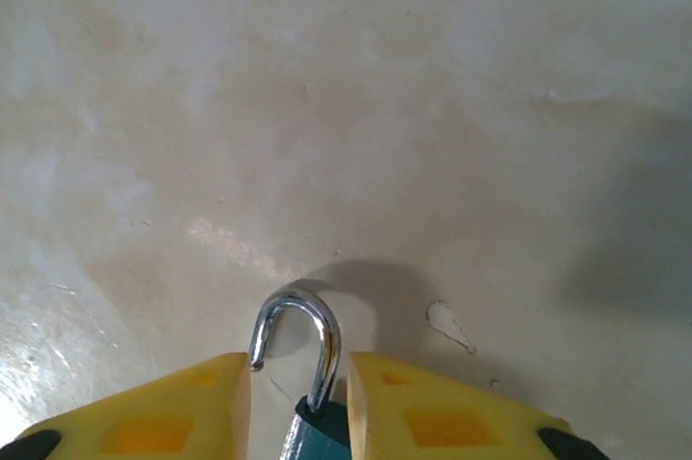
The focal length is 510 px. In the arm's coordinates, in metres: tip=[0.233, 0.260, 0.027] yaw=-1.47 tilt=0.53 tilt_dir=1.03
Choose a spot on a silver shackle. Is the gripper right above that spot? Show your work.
Silver shackle: pixel (312, 311)
Going straight down, the gripper lands at: (327, 346)
Offset right in the picture: about -0.004 m
Offset up in the picture: about 0.006 m
Picture right, in the arm's axes = (cos(yaw), sin(yaw)) = (cos(-1.47), sin(-1.47)) = (0.101, -0.995)
Picture up, in the arm's axes = (-sin(yaw), cos(yaw)) = (0.995, 0.101)
Move = offset right * picture right + offset up * picture up = -0.004 * (0.101, -0.995) + 0.006 * (0.995, 0.101) = (0.006, 0.005) m
New position = tip + move = (0.233, 0.260) + (0.006, 0.005) = (0.239, 0.265) m
Distance to move = sqrt(0.006^2 + 0.005^2) = 0.008 m
Lined up (within 0.02 m)? 0.008 < 0.02, so yes
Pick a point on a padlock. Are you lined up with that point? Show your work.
Padlock: pixel (319, 454)
Going straight down, the gripper lands at: (327, 346)
Offset right in the picture: about 0.000 m
Offset up in the picture: about -0.022 m
Picture right, in the arm's axes = (cos(yaw), sin(yaw)) = (cos(-1.47), sin(-1.47)) = (0.101, -0.995)
Picture up, in the arm's axes = (-sin(yaw), cos(yaw)) = (0.995, 0.101)
Move = offset right * picture right + offset up * picture up = 0.000 * (0.101, -0.995) + (-0.022) * (0.995, 0.101) = (-0.022, -0.002) m
New position = tip + move = (0.233, 0.260) + (-0.022, -0.002) = (0.211, 0.258) m
Distance to move = sqrt((-0.022)^2 + (-0.002)^2) = 0.022 m
Lined up (within 0.02 m)? 0.022 >= 0.02, so no
